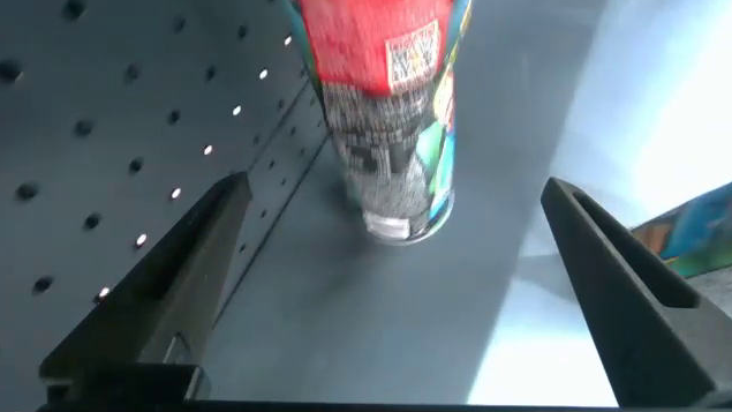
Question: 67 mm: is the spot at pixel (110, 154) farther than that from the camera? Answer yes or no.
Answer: yes

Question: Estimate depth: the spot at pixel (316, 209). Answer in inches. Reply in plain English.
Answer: The spot at pixel (316, 209) lies at roughly 10.2 in from the camera.

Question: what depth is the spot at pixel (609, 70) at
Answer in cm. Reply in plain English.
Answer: From the viewpoint of this photo, the spot at pixel (609, 70) is 29.0 cm away.

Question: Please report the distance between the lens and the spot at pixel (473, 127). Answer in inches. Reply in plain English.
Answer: Looking through the camera, the spot at pixel (473, 127) is about 10.9 in away.

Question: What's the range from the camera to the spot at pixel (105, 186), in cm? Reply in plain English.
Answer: The spot at pixel (105, 186) appears at a camera distance of 13.4 cm.

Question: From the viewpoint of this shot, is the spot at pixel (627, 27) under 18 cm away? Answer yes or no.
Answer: no

